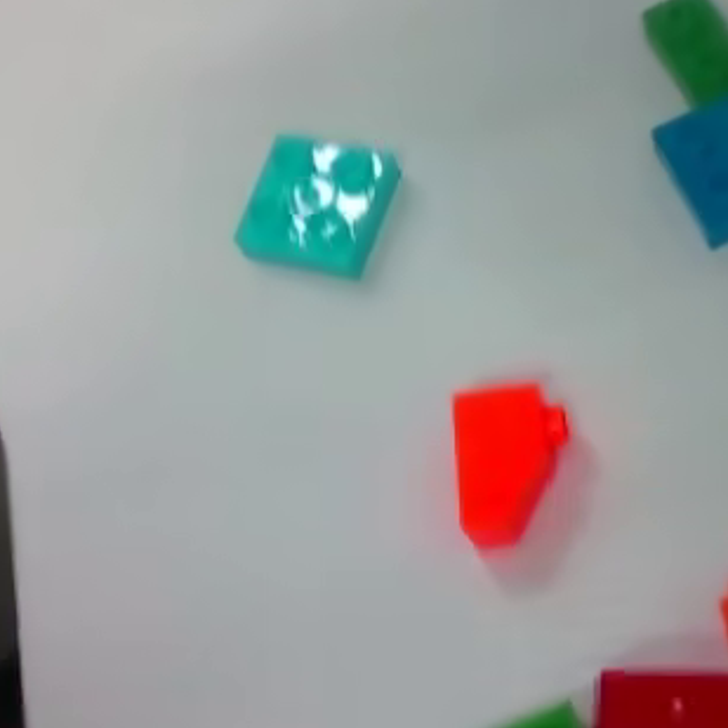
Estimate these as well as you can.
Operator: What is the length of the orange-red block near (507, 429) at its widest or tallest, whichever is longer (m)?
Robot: 0.032 metres
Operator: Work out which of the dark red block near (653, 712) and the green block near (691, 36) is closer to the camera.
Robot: the dark red block
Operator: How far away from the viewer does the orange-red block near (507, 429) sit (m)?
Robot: 0.298 metres
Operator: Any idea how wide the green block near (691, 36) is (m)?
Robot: 0.017 metres
